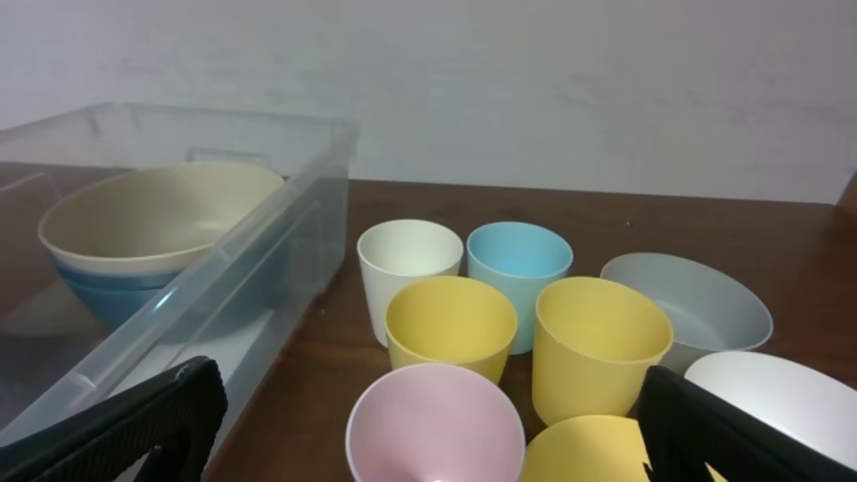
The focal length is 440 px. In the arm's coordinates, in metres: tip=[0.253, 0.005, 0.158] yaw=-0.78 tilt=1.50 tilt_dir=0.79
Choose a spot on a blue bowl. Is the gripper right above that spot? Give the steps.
Blue bowl: pixel (101, 297)
Spot straight below the gripper: below the image
Gap right in the image ≈ -0.207 m
Gap up in the image ≈ 0.154 m
Image right, in the arm's axes = (cos(yaw), sin(yaw)) = (cos(-0.78), sin(-0.78)) = (0.711, -0.703)
Image up, in the arm's axes = (-sin(yaw), cos(yaw)) = (0.703, 0.711)
Move = gap right * image right + gap up * image up = -0.207 * (0.711, -0.703) + 0.154 * (0.703, 0.711) = (-0.039, 0.255) m
Goal = tip + move = (0.253, 0.005) + (-0.039, 0.255) = (0.214, 0.260) m
Distance to move = sqrt((-0.039)^2 + 0.255^2) = 0.258 m
Lined up (within 0.02 m)? 0.258 >= 0.02, so no
